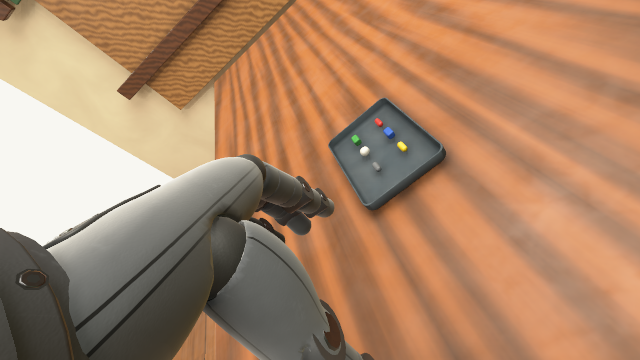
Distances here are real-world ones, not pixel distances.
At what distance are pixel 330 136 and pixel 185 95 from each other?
2.00 meters

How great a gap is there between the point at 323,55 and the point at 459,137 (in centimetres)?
44.4

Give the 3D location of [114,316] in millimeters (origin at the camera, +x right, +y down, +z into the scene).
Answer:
(-37, 24, 52)

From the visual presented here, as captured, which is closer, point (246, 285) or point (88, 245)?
point (88, 245)

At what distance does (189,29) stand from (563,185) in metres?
2.13

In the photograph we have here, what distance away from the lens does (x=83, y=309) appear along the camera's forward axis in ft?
0.16

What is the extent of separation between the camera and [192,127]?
2.35m

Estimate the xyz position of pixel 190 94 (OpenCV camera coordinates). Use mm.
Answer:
(-952, -629, 2120)

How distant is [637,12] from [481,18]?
0.17m

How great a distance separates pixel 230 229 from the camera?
8.5 centimetres

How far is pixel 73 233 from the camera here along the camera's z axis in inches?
2.62

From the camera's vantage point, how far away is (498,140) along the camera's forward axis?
296mm

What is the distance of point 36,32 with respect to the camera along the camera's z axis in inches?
68.56

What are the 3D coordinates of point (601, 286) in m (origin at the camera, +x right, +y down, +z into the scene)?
(0.191, 0.072, 0.195)

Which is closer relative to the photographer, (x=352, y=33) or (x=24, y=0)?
(x=352, y=33)

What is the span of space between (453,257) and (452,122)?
0.541 ft

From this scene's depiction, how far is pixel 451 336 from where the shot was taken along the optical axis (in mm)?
231

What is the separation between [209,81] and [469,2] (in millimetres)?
2089

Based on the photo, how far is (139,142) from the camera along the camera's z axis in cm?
230.4

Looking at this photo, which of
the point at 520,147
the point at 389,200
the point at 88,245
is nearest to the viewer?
the point at 88,245

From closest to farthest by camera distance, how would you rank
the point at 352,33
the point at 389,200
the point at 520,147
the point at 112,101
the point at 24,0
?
the point at 520,147
the point at 389,200
the point at 352,33
the point at 24,0
the point at 112,101

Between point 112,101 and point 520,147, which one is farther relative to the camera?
point 112,101

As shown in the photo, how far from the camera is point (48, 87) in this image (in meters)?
1.92
